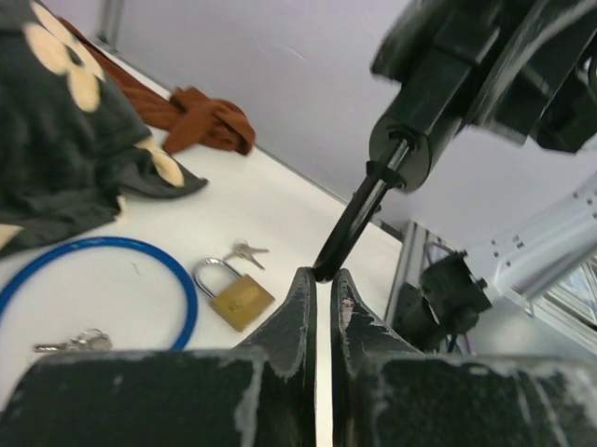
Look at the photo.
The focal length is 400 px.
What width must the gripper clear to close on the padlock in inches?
2.2 inches
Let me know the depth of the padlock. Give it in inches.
19.0 inches
